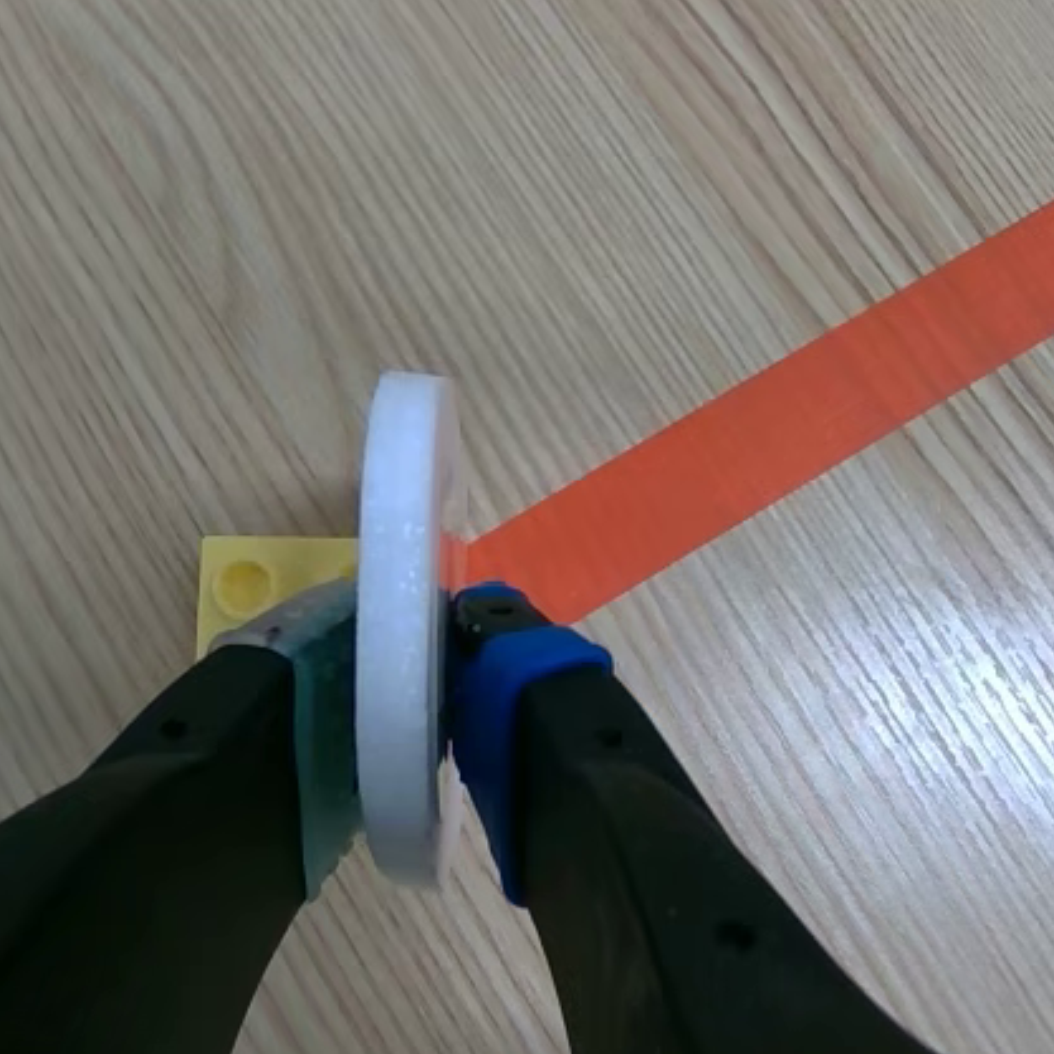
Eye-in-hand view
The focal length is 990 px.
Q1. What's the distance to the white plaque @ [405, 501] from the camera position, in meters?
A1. about 0.096 m

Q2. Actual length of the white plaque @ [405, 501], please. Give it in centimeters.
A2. about 5.3 cm

